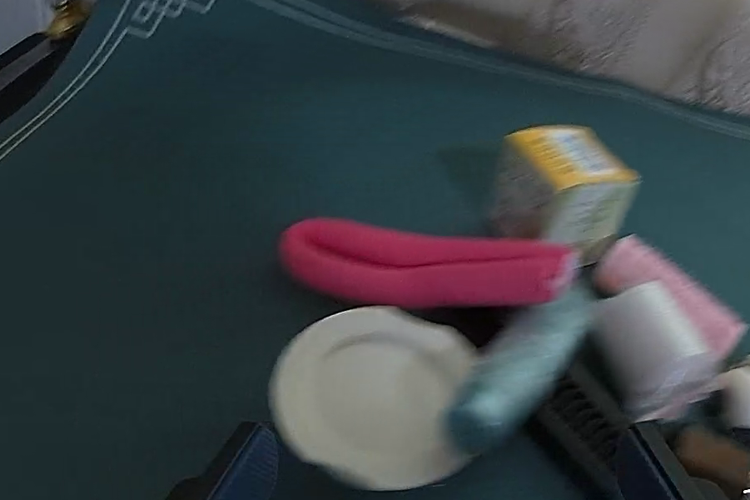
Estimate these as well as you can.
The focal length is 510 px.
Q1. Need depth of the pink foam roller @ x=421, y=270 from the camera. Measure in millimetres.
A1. approximately 190mm

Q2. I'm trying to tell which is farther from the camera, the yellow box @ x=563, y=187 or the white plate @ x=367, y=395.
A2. the yellow box

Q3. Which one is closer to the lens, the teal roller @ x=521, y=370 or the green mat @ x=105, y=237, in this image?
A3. the teal roller

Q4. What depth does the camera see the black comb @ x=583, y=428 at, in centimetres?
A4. approximately 16.7cm

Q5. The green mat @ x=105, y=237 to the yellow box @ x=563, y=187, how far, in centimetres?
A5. approximately 21.2cm

